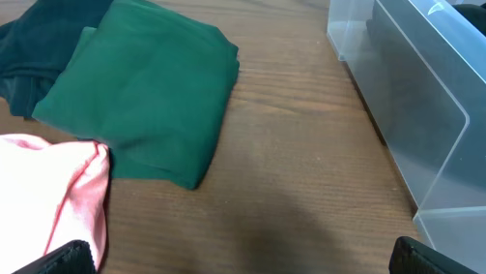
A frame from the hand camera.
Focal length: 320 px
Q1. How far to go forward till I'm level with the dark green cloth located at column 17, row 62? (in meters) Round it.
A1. approximately 0.25 m

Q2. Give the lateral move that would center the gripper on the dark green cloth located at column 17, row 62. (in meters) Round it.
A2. left: 0.22 m

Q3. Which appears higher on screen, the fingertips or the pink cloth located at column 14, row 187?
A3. the pink cloth located at column 14, row 187

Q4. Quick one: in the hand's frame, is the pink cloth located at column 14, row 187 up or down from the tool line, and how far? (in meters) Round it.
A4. down: 0.04 m

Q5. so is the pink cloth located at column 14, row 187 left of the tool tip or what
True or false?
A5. true

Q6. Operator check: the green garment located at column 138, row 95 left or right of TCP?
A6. left

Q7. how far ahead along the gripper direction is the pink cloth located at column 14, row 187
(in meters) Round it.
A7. approximately 0.10 m

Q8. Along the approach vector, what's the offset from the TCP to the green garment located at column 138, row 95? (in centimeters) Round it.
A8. approximately 16 cm

